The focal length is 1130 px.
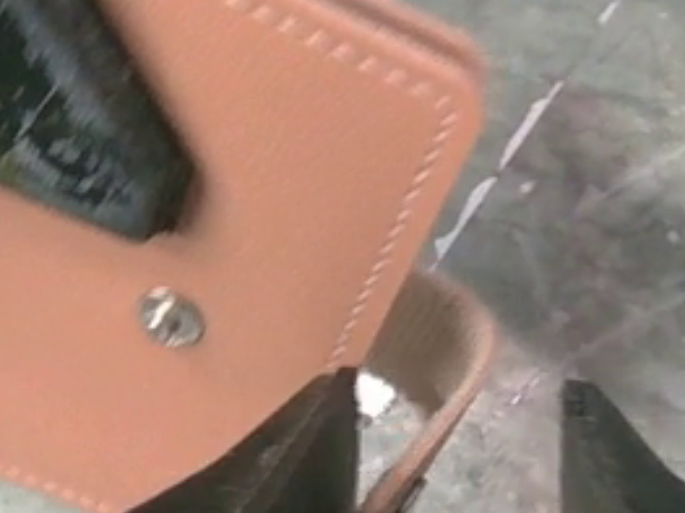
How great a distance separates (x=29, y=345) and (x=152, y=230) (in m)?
0.035

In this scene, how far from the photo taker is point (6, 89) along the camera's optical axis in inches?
5.04

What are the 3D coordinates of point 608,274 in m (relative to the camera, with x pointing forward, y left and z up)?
(0.256, -0.062, -0.004)

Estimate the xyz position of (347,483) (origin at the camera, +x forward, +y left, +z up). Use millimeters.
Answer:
(103, -1, -21)

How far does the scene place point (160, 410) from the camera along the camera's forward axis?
15.9 centimetres

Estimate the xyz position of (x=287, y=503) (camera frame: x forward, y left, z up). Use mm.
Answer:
(99, 4, -21)

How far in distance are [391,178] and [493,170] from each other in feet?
0.477

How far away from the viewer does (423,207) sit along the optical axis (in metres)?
0.127

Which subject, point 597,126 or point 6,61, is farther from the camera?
point 597,126

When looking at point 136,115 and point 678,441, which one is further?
point 678,441

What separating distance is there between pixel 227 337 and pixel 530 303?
13.0 cm

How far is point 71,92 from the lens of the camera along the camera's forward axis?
126 millimetres

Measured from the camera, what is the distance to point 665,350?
25.0 centimetres

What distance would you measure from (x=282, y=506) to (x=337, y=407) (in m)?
0.034

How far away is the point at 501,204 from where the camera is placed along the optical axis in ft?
0.878

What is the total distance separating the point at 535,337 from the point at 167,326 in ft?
0.436

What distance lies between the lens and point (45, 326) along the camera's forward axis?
158 millimetres

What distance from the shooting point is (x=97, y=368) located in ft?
0.522

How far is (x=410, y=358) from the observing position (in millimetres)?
151
